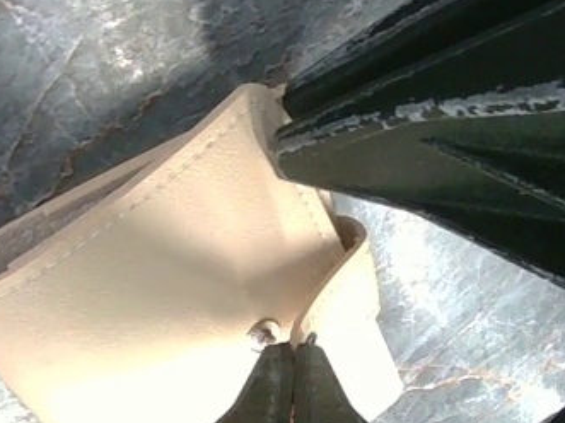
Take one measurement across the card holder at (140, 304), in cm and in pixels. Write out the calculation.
Physical size ≈ 7.9 cm
Edges: (34, 412), (354, 224)
Size in the image = √((354 - 34)² + (412 - 224)²) = 371 px
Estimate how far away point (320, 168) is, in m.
0.138
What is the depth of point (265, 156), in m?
0.142
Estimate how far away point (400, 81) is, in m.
0.114
